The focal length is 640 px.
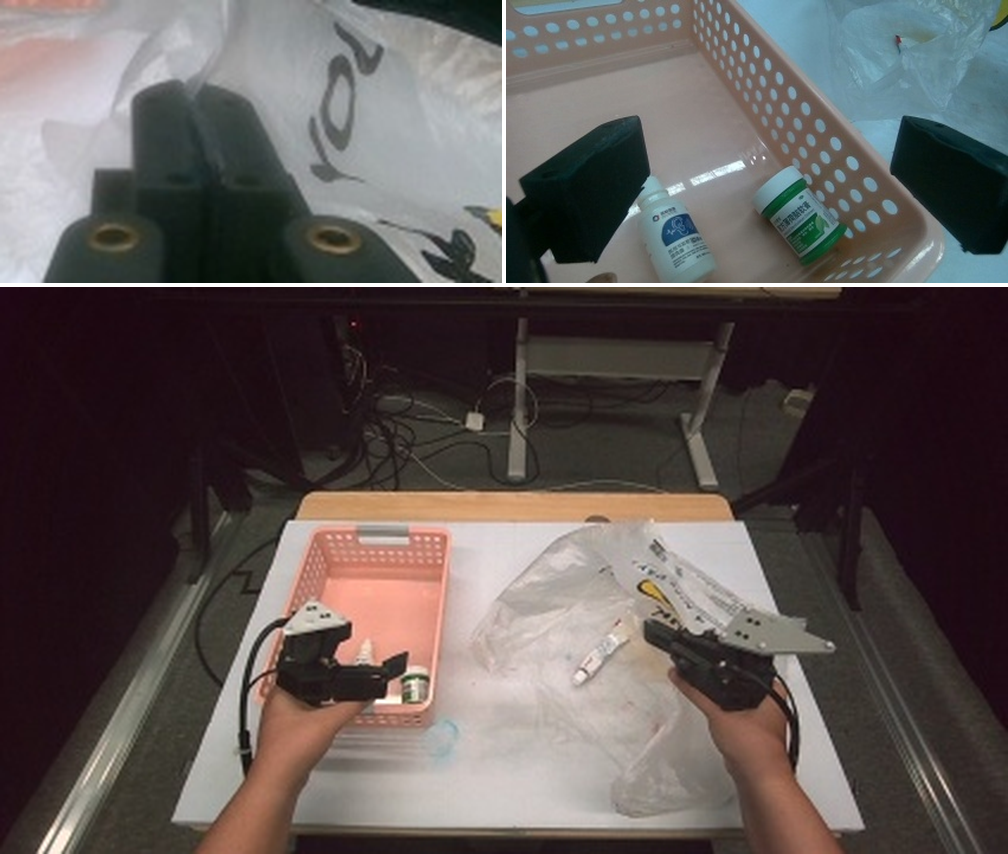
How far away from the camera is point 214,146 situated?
0.295 feet

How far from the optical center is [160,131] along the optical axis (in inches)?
3.70

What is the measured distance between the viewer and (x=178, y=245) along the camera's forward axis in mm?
80

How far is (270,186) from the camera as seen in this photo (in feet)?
0.261

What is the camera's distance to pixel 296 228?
0.075m

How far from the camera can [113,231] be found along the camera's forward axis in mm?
71
